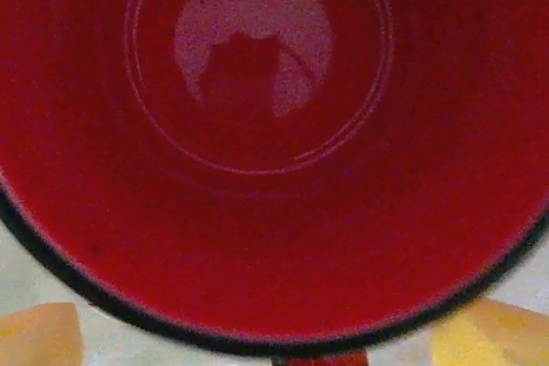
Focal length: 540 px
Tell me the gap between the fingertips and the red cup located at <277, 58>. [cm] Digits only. 7.4
